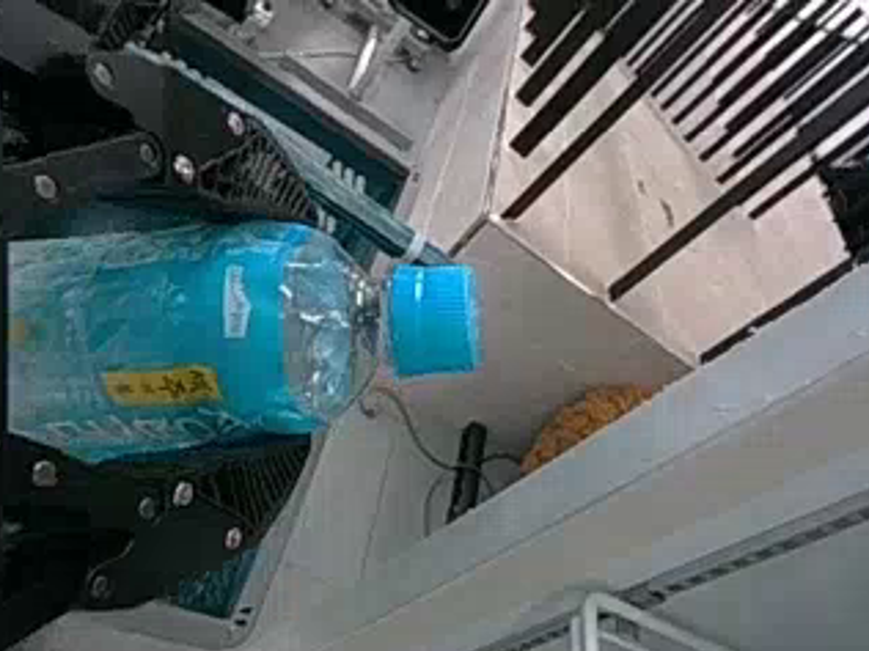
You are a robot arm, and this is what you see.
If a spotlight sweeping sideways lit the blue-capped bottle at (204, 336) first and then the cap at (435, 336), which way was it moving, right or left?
right
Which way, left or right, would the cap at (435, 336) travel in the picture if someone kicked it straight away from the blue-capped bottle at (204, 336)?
right
